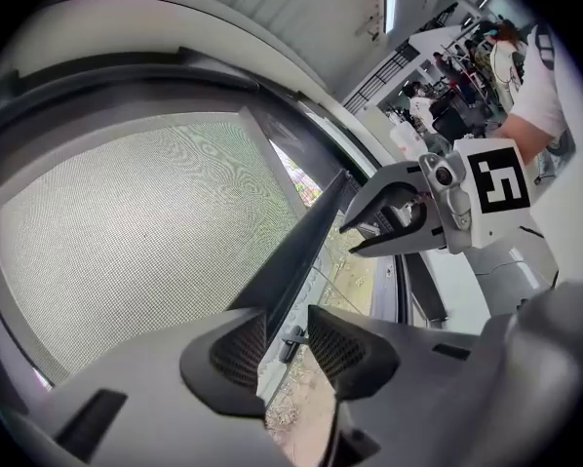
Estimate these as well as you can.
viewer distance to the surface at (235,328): 0.07 m.
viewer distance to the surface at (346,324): 0.07 m.
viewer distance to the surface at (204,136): 0.34 m.
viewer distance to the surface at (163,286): 0.22 m.
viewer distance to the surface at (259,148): 0.51 m.
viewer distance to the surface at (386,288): 0.36 m.
